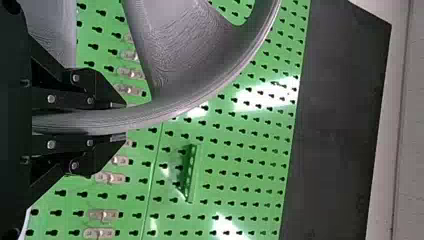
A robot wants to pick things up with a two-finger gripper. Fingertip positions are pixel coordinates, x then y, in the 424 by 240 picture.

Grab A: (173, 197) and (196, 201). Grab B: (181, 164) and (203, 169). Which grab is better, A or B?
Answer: B

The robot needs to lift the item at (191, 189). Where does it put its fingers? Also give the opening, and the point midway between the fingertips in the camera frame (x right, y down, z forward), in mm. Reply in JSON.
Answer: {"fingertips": [[181, 177], [202, 168]], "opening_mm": 67, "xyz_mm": [-63, 151, 640]}

